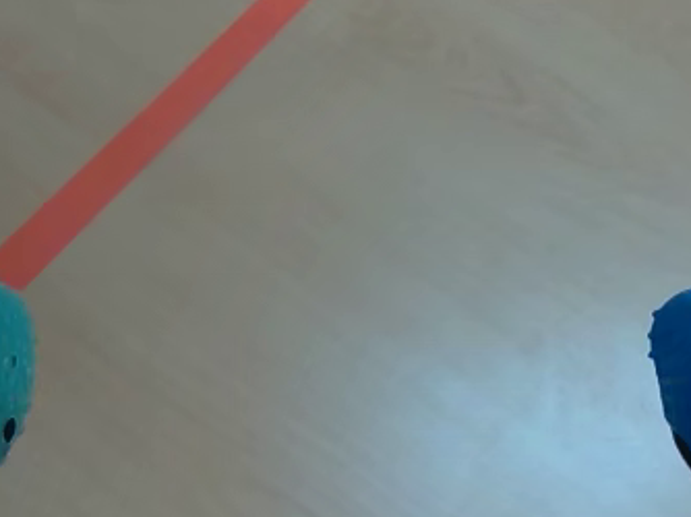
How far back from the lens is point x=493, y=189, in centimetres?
37.8 cm
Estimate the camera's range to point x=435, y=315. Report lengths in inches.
13.6 in
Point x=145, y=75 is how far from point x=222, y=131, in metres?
0.045 m
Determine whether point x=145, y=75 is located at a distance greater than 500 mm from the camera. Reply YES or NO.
NO
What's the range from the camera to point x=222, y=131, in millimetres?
375 mm
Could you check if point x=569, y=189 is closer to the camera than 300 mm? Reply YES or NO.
NO
